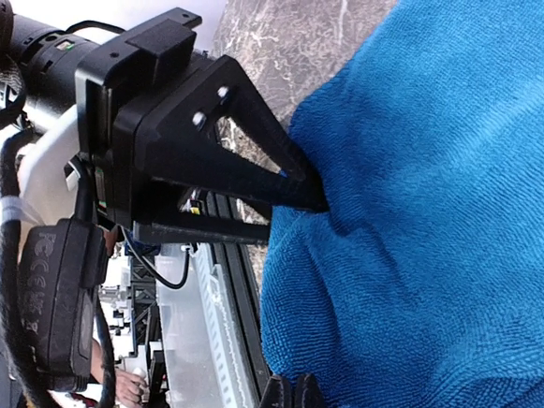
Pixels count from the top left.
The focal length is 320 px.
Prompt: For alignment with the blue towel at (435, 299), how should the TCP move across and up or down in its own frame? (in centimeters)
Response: right: 4.1 cm / up: 3.1 cm

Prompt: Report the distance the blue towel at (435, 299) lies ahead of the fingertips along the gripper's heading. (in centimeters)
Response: 0.5 cm

